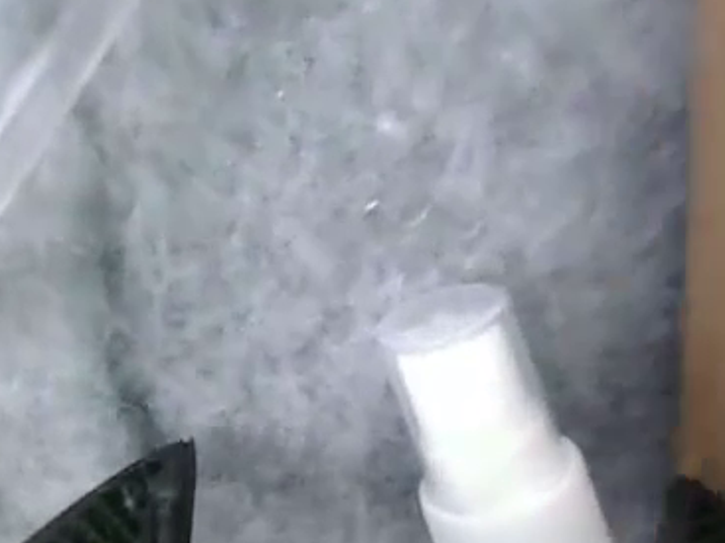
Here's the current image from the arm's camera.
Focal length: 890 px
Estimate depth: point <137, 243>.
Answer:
12.5cm
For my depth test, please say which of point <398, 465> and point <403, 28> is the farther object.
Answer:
point <398, 465>
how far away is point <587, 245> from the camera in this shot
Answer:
13.8cm
